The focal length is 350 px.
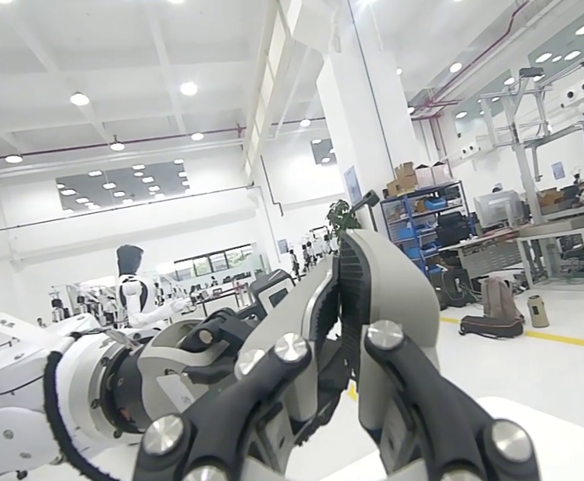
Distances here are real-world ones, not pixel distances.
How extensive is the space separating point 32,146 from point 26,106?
109.6 centimetres

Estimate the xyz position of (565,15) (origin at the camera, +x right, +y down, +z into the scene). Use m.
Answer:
(4.384, -3.586, 5.089)

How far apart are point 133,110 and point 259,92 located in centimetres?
216.0

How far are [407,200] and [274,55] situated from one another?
2993 millimetres

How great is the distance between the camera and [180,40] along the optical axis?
17.038ft

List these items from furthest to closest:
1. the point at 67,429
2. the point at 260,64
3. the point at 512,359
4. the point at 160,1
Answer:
the point at 260,64
the point at 160,1
the point at 512,359
the point at 67,429

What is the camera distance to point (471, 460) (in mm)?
64

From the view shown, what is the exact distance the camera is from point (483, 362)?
2.255 meters

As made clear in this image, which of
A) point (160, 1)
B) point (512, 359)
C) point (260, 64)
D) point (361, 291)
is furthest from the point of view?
point (260, 64)

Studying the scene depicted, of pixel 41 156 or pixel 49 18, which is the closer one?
pixel 49 18

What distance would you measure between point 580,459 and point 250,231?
7.069 m

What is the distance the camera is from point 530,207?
3541mm

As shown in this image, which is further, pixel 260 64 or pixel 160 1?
pixel 260 64

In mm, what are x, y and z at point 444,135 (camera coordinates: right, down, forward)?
(3198, -2160, 6832)

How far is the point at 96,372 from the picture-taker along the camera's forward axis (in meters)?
0.334

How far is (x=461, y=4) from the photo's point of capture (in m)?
5.019

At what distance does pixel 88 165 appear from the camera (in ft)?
23.081

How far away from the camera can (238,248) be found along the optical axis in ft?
23.594

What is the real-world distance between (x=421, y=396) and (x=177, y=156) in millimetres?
7732

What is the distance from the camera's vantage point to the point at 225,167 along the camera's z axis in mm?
7486

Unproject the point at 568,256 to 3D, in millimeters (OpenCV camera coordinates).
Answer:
(3165, 185, 3532)

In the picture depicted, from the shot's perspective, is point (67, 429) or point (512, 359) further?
point (512, 359)

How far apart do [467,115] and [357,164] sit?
3.973 meters
